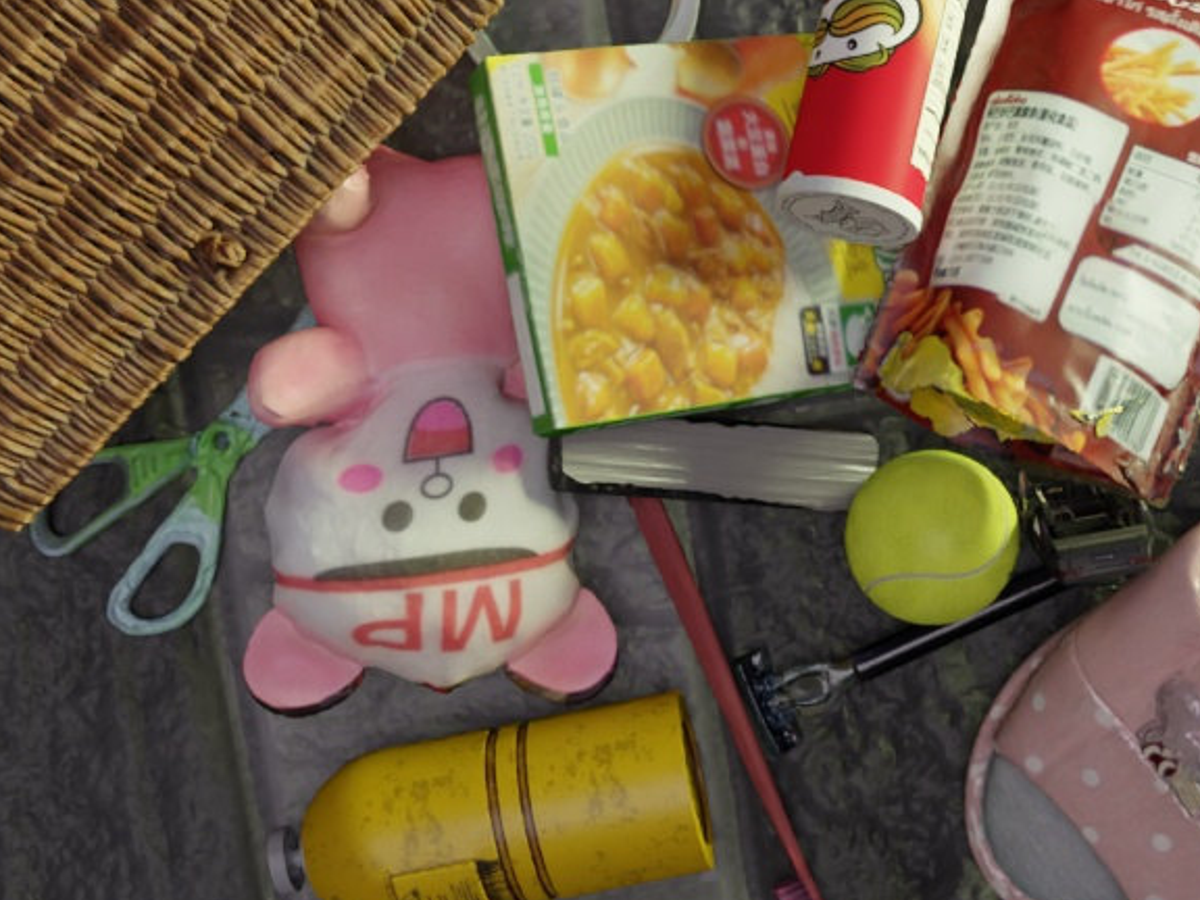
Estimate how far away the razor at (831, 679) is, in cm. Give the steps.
Edges: (759, 730), (1041, 566)
Physical span across the line of sight ≈ 12.6 cm
Apparent span = sqrt((1041 - 759)^2 + (730 - 566)^2) = 326 px
Focal length ≈ 1910 px
Distance = focal length * physical span / apparent span = 1910 * 12.6 / 326 = 73.8 cm
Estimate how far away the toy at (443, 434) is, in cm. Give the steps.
Edges: (428, 160), (432, 690)
Physical span across the line of sight ≈ 19.6 cm
Apparent span = sqrt((432 - 428)^2 + (690 - 160)^2) = 530 px
Distance = focal length * physical span / apparent span = 1910 * 19.6 / 530 = 70.6 cm
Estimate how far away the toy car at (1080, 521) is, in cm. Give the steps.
Edges: (1024, 527), (1154, 527)
Physical span across the line of sight ≈ 4.8 cm
Apparent span = 1154 - 1024 = 130 px
Distance = focal length * physical span / apparent span = 1910 * 4.8 / 130 = 70.5 cm
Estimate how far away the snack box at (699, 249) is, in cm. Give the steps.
Edges: (650, 42), (717, 413)
Physical span across the line of sight ≈ 13.6 cm
Apparent span = sqrt((717 - 650)^2 + (413 - 42)^2) = 377 px
Distance = focal length * physical span / apparent span = 1910 * 13.6 / 377 = 68.9 cm
